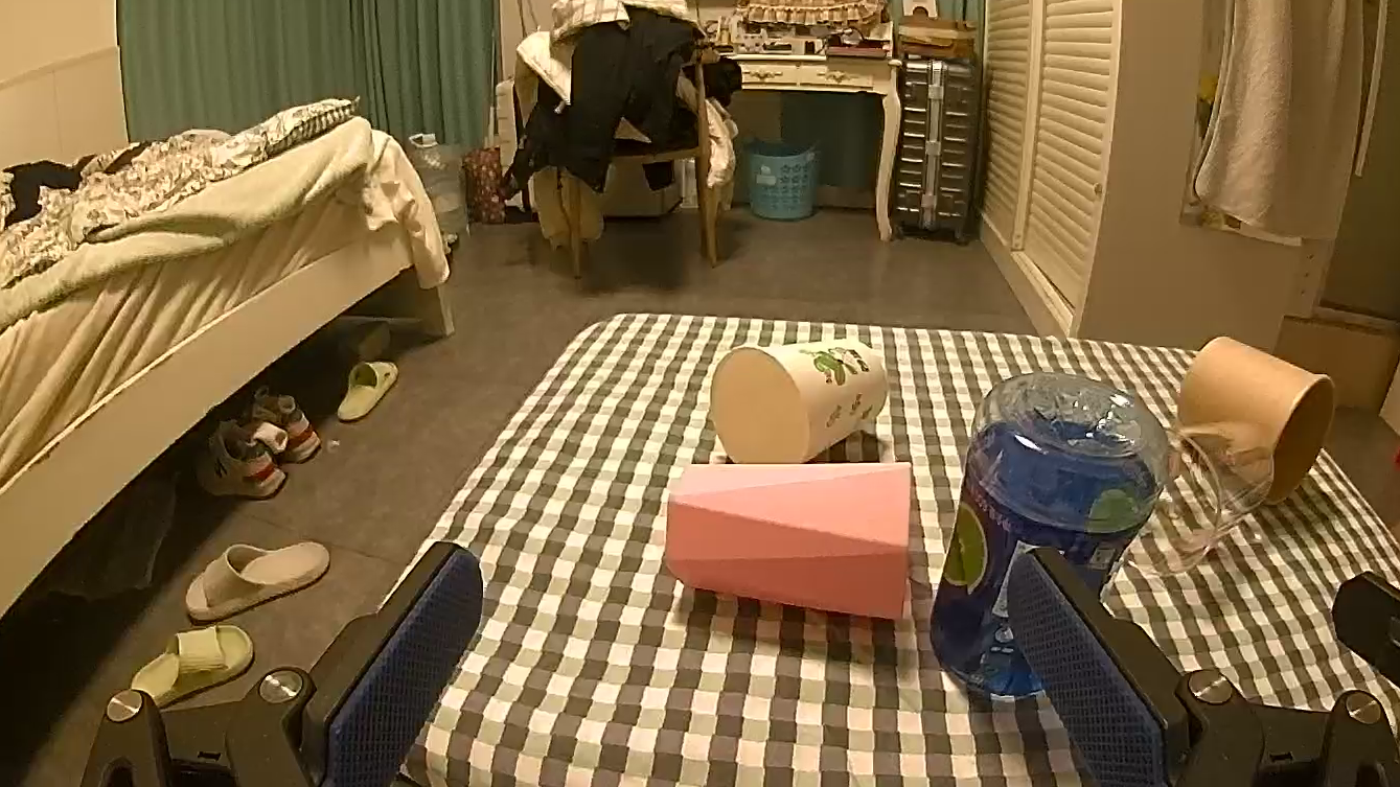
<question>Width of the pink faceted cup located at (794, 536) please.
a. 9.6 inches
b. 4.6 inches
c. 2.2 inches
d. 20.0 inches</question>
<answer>c</answer>
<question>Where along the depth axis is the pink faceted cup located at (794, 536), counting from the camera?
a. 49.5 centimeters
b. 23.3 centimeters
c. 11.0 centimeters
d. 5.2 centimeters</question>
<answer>b</answer>
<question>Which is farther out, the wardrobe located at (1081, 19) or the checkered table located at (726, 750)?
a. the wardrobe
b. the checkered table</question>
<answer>a</answer>
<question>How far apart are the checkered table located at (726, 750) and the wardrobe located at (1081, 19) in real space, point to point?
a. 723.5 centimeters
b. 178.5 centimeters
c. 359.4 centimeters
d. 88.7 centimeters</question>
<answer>b</answer>
